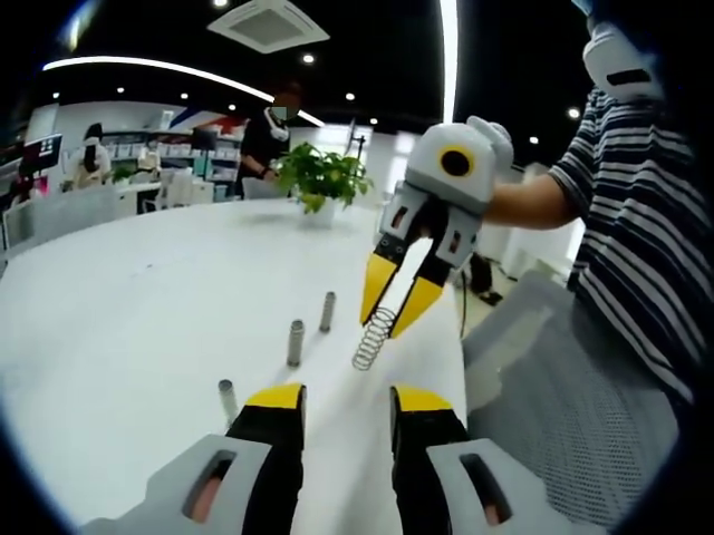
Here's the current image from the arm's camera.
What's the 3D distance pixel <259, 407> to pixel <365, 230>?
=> 1001 mm.
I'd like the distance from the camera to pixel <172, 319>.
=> 250 mm.
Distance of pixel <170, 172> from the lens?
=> 1928 mm.
